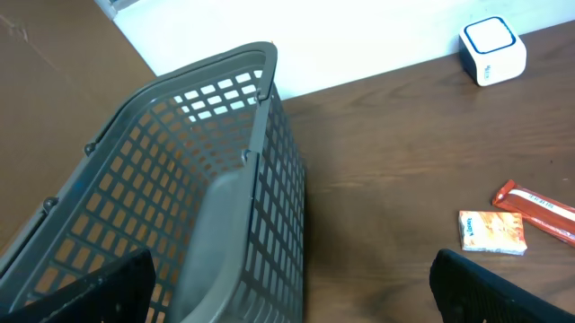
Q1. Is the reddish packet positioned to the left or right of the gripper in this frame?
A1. right

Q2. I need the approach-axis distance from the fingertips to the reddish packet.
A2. approximately 24.4 cm

